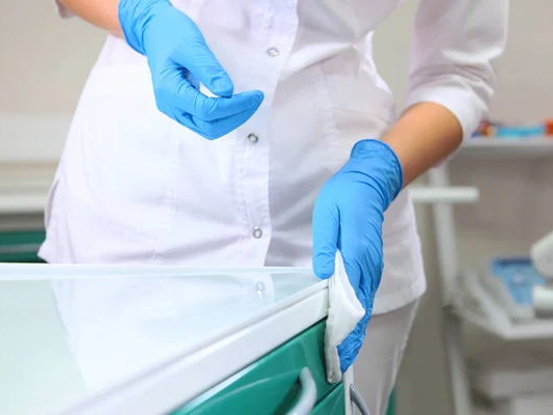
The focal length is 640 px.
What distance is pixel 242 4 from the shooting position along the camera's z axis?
710 mm

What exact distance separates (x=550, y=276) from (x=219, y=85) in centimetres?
47

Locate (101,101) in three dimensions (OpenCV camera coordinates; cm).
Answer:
(-21, -12, 75)

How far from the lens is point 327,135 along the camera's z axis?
721 mm

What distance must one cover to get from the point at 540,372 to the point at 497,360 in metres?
0.19

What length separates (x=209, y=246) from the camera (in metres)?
0.68

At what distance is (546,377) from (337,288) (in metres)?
1.39

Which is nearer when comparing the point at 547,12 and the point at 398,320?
the point at 398,320

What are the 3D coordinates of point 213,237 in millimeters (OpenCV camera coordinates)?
(-67, 31, 679)

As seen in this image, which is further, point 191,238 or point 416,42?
point 416,42

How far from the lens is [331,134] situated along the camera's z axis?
2.37 feet

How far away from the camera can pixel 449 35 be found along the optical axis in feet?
2.73

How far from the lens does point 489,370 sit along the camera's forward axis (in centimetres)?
169

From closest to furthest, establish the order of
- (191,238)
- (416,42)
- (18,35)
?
(191,238)
(416,42)
(18,35)

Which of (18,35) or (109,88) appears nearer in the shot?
(109,88)

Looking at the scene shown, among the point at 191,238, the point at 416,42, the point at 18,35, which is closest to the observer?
the point at 191,238

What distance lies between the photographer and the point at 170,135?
0.70 m

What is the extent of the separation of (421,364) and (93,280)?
5.39 feet

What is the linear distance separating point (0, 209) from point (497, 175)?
1.43 meters

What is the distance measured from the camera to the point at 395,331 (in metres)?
0.77

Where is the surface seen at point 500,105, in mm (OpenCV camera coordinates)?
(702, -320, 1986)

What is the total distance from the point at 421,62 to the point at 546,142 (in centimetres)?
98

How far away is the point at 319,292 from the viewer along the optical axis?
1.58 feet
